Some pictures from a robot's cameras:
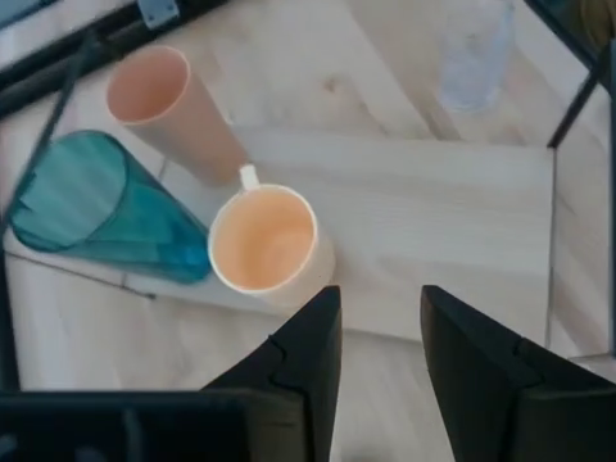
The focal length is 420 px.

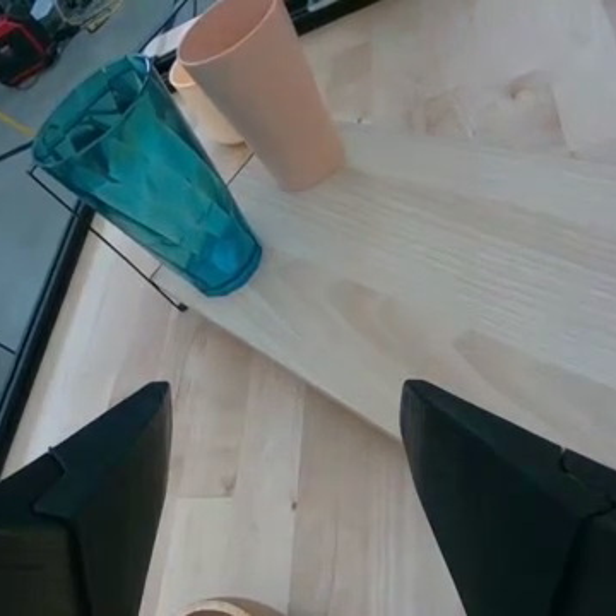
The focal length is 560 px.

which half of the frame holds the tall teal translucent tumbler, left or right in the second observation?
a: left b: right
a: left
